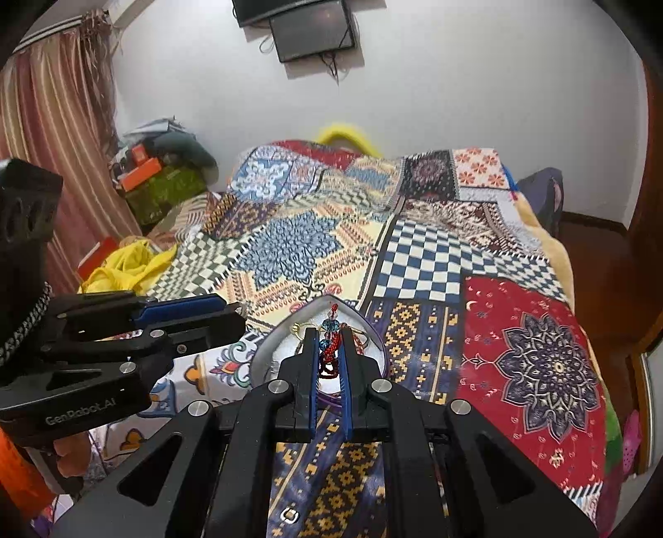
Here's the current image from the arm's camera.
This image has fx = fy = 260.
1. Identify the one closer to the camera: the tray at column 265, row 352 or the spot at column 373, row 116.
Looks like the tray at column 265, row 352.
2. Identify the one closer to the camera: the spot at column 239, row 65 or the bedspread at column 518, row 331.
Looks like the bedspread at column 518, row 331.
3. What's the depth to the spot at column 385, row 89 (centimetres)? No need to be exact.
Its depth is about 100 centimetres.
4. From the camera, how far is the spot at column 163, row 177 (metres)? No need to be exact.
Approximately 1.30 metres.
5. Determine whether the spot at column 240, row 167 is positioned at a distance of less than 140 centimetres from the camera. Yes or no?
Yes.
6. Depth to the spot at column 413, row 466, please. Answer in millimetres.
The depth is 45 millimetres.
